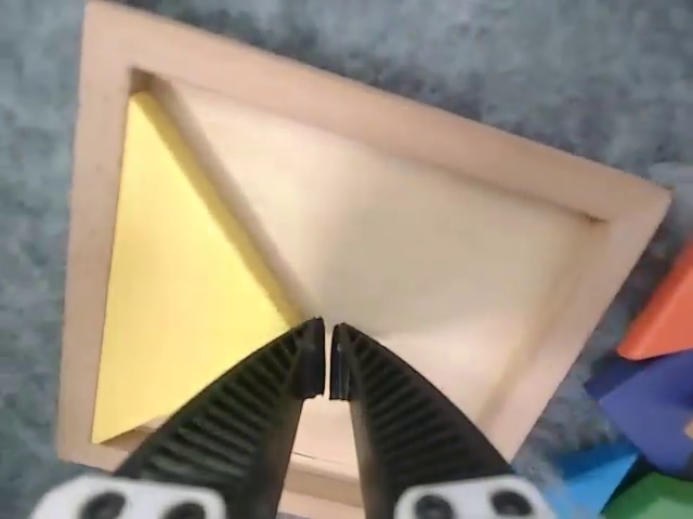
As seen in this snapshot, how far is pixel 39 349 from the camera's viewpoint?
0.136 meters

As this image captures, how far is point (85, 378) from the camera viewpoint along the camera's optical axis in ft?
0.424

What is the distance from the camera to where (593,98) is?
104 millimetres

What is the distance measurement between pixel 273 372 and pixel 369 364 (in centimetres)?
2.1

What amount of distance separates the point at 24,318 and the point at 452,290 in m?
0.113

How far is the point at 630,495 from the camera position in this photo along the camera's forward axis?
140 millimetres

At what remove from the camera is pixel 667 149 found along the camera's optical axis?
0.353 feet

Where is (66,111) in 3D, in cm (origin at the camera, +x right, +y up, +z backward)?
(-6.0, 3.1, -10.9)

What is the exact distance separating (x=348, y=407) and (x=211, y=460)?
6.0cm

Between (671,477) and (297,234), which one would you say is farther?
(671,477)

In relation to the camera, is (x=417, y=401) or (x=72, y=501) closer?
(x=72, y=501)

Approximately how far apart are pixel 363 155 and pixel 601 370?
0.088 m

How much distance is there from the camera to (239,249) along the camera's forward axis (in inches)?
4.43

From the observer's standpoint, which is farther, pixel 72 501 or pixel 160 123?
pixel 160 123

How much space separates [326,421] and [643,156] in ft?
0.340

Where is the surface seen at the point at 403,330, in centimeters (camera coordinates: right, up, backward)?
(1.6, -2.0, -12.6)

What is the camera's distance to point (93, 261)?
11.4 cm

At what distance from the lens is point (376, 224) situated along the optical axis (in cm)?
11.3

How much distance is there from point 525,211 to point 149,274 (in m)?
0.087

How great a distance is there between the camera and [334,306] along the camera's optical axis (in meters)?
0.124

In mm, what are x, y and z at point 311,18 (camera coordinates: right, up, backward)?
(-6, 47, -100)

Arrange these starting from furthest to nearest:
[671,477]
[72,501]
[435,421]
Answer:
[671,477]
[435,421]
[72,501]

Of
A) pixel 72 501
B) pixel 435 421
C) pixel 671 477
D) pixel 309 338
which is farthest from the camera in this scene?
pixel 671 477
